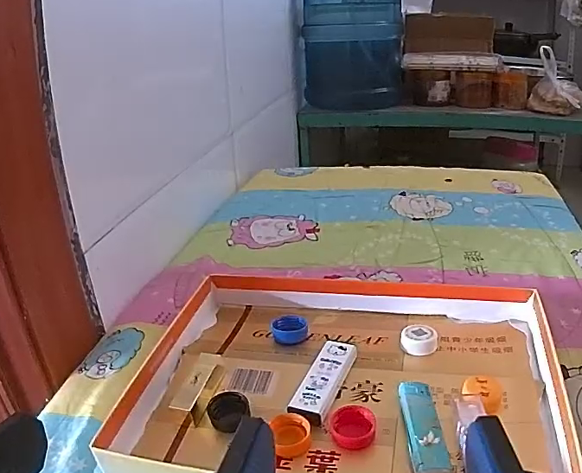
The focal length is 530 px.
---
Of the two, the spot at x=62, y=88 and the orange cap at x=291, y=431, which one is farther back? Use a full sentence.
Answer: Of the two, the spot at x=62, y=88 and the orange cap at x=291, y=431, the farther is the spot at x=62, y=88.
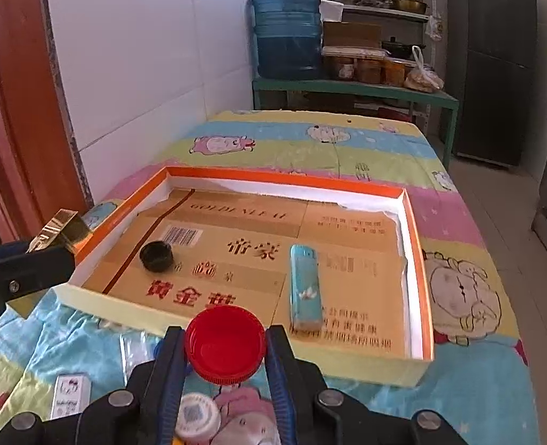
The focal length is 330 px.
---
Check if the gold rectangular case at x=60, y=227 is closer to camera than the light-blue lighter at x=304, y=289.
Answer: yes
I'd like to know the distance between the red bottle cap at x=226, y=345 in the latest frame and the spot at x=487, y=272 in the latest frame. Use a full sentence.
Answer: The segment joining the red bottle cap at x=226, y=345 in the latest frame and the spot at x=487, y=272 in the latest frame has a length of 29 centimetres.
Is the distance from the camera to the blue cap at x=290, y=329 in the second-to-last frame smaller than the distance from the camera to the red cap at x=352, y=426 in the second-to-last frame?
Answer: no
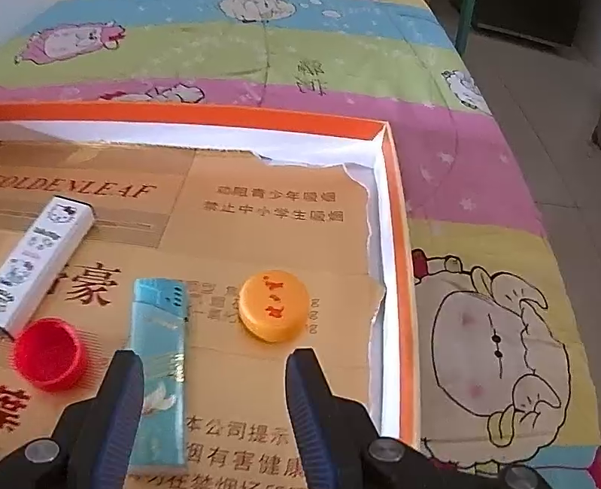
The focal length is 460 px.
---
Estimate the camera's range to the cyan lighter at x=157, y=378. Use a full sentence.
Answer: The depth of the cyan lighter at x=157, y=378 is 16 centimetres.
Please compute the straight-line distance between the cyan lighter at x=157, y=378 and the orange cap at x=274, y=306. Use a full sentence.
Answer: Going straight from the cyan lighter at x=157, y=378 to the orange cap at x=274, y=306 covers 6 centimetres.
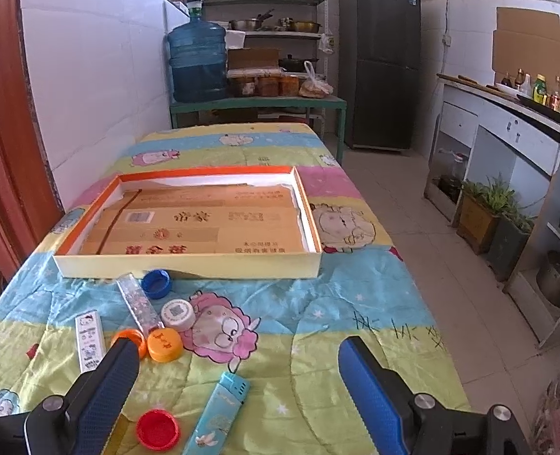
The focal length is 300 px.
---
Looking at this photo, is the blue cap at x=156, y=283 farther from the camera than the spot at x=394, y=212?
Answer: no
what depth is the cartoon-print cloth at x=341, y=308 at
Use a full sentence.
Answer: The depth of the cartoon-print cloth at x=341, y=308 is 27 centimetres.
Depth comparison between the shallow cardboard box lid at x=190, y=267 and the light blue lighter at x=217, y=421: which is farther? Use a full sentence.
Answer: Between the shallow cardboard box lid at x=190, y=267 and the light blue lighter at x=217, y=421, the greater distance from the camera belongs to the shallow cardboard box lid.
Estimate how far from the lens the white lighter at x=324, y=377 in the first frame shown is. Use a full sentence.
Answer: The range from the camera to the white lighter at x=324, y=377 in the first frame shown is 37 centimetres.
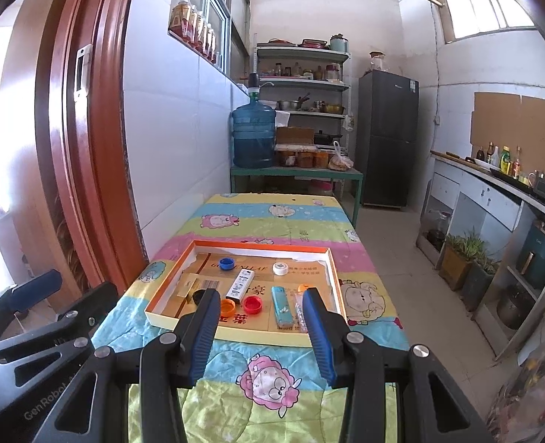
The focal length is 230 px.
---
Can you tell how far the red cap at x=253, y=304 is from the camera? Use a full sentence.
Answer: In camera coordinates, the red cap at x=253, y=304 has a depth of 36 centimetres.
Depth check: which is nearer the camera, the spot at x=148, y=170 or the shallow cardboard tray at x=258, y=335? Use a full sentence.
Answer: Of the spot at x=148, y=170 and the shallow cardboard tray at x=258, y=335, nearest the camera position is the shallow cardboard tray at x=258, y=335.
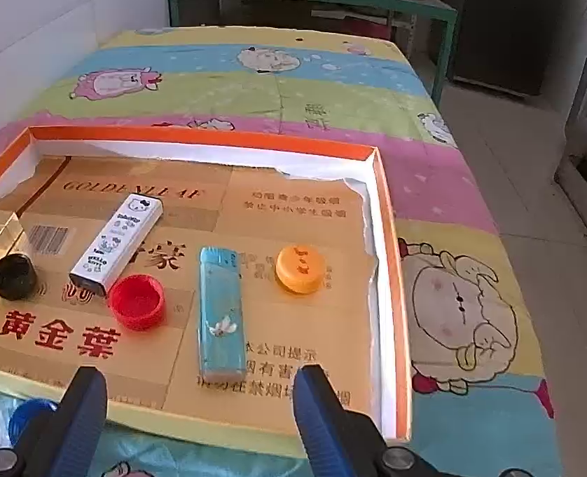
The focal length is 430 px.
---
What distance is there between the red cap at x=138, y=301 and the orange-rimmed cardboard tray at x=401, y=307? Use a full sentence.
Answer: The red cap at x=138, y=301 and the orange-rimmed cardboard tray at x=401, y=307 sit about 14 centimetres from each other.
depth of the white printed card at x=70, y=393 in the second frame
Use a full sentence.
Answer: The depth at the white printed card at x=70, y=393 in the second frame is 17 centimetres.
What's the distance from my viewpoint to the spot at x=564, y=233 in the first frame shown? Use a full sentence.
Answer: The spot at x=564, y=233 in the first frame shown sits 61 centimetres from the camera.
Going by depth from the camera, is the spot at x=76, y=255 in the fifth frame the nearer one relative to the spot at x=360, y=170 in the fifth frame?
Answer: yes
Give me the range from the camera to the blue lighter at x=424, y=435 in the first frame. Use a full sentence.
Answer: The z-distance from the camera to the blue lighter at x=424, y=435 in the first frame is 31 centimetres.
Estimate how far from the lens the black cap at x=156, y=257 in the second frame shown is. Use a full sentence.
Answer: The range from the camera to the black cap at x=156, y=257 in the second frame shown is 28 centimetres.
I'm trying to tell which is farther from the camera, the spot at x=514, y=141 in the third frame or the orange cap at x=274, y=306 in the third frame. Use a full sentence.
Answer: Of the spot at x=514, y=141 in the third frame and the orange cap at x=274, y=306 in the third frame, the one sitting further away is the spot at x=514, y=141 in the third frame.
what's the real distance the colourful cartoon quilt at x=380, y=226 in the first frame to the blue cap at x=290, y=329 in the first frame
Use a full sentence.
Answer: The distance of the colourful cartoon quilt at x=380, y=226 in the first frame from the blue cap at x=290, y=329 in the first frame is about 25 centimetres.
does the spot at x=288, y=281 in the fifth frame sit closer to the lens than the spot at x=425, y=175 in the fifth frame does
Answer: yes
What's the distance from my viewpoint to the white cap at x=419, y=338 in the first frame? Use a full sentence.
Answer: The distance from the camera to the white cap at x=419, y=338 in the first frame is 40 centimetres.
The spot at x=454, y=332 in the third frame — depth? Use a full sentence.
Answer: The camera sees the spot at x=454, y=332 in the third frame at a depth of 21 centimetres.
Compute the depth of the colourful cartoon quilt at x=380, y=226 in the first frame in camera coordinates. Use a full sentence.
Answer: Relative to the camera, the colourful cartoon quilt at x=380, y=226 in the first frame sits at a depth of 66 centimetres.
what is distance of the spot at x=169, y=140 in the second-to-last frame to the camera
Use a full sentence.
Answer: Measured from the camera, the spot at x=169, y=140 in the second-to-last frame is 55 centimetres away.
